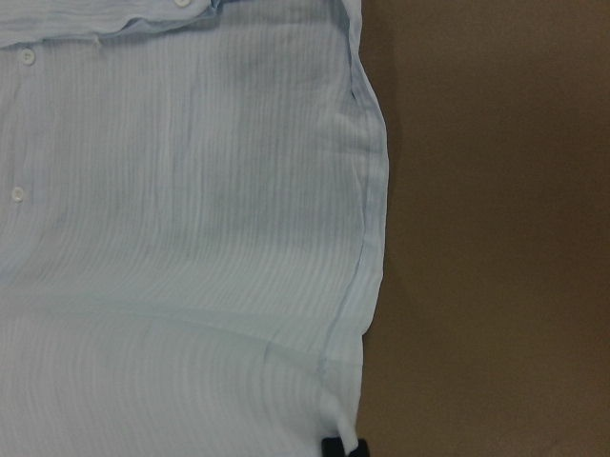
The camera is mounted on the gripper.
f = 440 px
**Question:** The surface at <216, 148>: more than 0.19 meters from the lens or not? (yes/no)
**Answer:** Yes

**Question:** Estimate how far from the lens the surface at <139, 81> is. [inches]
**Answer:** 12.9 inches or so.

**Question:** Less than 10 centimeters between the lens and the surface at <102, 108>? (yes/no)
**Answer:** No

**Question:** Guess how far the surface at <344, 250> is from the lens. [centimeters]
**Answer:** Looks like 29.3 centimeters.

